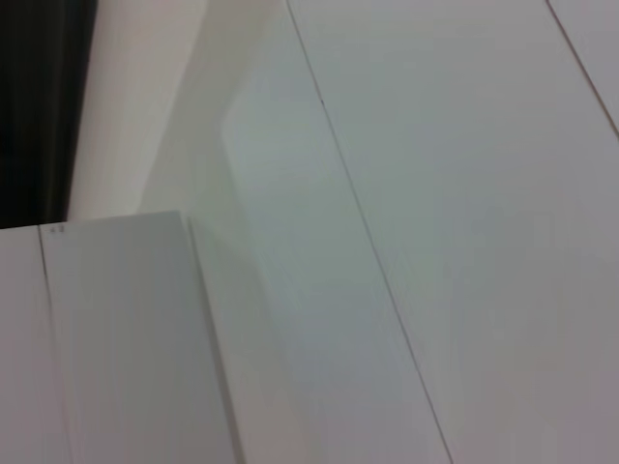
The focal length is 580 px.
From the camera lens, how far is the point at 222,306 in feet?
4.242

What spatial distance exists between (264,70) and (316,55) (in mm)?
172

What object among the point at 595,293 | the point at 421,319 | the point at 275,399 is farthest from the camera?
the point at 275,399

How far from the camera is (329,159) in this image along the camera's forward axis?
34.03 inches

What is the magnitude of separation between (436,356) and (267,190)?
0.467 m

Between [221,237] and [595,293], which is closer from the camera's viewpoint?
[595,293]

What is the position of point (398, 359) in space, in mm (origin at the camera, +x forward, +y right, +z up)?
(771, 109, -165)

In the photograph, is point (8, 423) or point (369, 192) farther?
point (8, 423)

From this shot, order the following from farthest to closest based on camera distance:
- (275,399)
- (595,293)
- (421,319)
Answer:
(275,399)
(421,319)
(595,293)

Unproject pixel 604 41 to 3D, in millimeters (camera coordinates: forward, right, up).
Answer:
(495, 242, 162)

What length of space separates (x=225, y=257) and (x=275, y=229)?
0.253 m

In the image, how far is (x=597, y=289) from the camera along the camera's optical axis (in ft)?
1.703

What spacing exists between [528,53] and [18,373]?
4.022 ft

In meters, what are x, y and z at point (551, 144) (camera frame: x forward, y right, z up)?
(0.545, 0.218, 0.083)

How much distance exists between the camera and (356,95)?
2.602ft

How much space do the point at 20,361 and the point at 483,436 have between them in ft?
3.479

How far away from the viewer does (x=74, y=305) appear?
1.361 meters

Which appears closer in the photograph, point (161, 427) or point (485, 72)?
point (485, 72)

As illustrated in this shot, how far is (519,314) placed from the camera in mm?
593

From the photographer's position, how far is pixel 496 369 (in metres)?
0.629

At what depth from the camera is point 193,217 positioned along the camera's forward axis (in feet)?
4.565

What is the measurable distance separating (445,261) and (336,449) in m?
0.425

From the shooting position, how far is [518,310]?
0.594m
